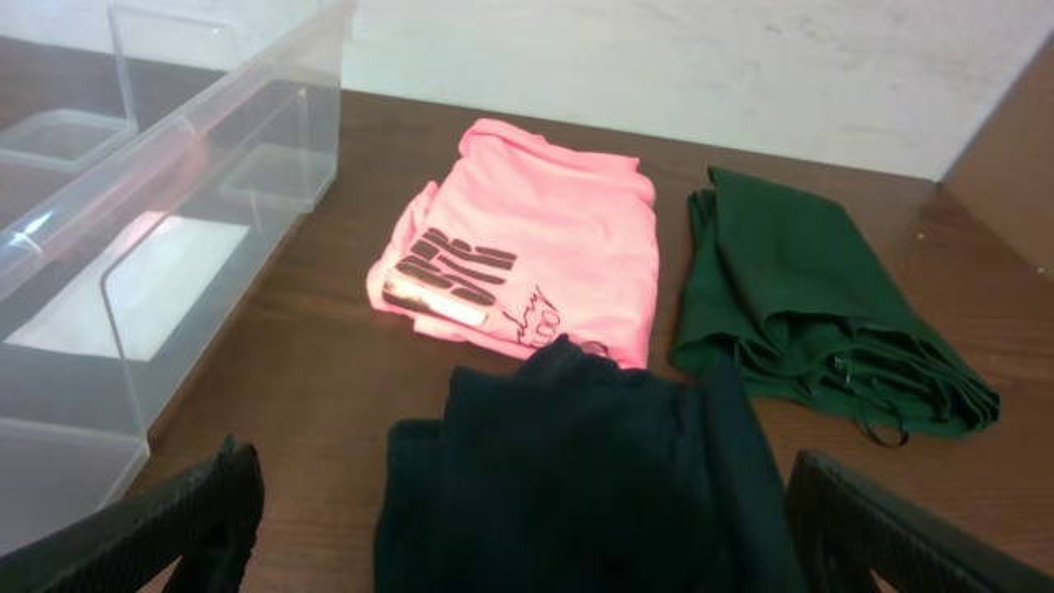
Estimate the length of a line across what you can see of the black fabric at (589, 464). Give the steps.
Actual size ≈ 17.6 cm
Opposite edges: (389, 464), (774, 464)
Size in the image = 774 - 389 = 385 px
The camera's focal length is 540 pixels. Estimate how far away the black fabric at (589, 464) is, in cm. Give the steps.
Distance from the camera = focal length × actual size / size in the image = 540 × 17.6 / 385 = 24.7 cm
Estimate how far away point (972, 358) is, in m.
0.39
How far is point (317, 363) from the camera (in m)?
0.29
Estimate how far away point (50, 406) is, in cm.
19.1
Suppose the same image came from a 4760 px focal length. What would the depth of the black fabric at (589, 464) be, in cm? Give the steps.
Distance from the camera = focal length × actual size / size in the image = 4760 × 17.6 / 385 = 217.6 cm
